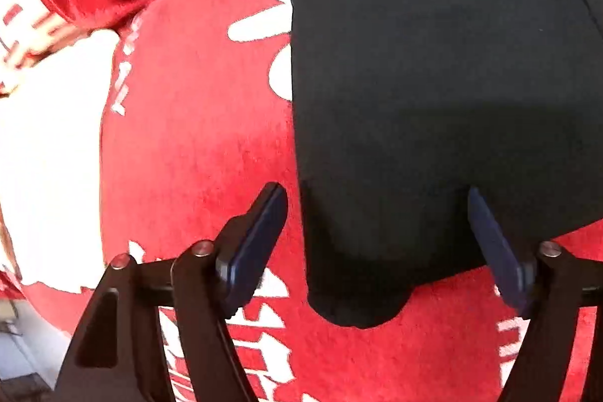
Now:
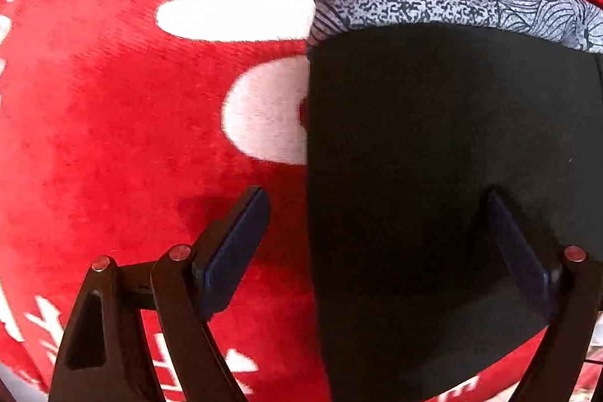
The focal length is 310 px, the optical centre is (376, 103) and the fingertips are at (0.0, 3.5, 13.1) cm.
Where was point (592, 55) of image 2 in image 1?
out of view
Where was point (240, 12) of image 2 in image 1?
[277, 17]
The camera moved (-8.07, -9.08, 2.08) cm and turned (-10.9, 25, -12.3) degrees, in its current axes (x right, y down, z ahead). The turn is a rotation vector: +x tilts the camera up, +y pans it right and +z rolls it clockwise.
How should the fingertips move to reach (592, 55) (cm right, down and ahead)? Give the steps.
Same point in image 1: out of view, so can't triangulate
Estimated depth ≈ 15.3 cm
Right of the camera ≈ 13.1 cm
Down from the camera ≈ -2.9 cm
Offset = (right, down, depth) - fingertips = (13.1, -2.9, 15.3) - (0.0, 3.5, 13.1) = (13.1, -6.4, 2.2) cm
Would closing now pinch that exact spot? no
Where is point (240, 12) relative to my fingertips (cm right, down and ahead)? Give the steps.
Same point in image 1: (277, 17)
Lens distortion: significant, but it mostly cancels in the depth
With the camera's turn undone = (277, 17) rotated by (10.9, -25, 12.3) degrees = (110, -135)
Disparity in y = -135 - 12 = -147 px
Pixels from centre = -135 - 103 = -238 px
Depth = (focal length · move down - pixels from centre · move ahead) / disparity = (310 · (-9.08) - (-238) · 2.08) / (-147) = (-2814.8 - (-495.04)) / (-147) = -2319.76 / (-147) = 15.8 cm
Right of the camera ≈ -7.7 cm
Down from the camera ≈ -5.2 cm
Offset = (right, down, depth) - fingertips = (-7.7, -5.2, 15.8) - (0.0, 3.5, 13.1) = (-7.7, -8.7, 2.7) cm
Would closing now pinch that exact spot? no
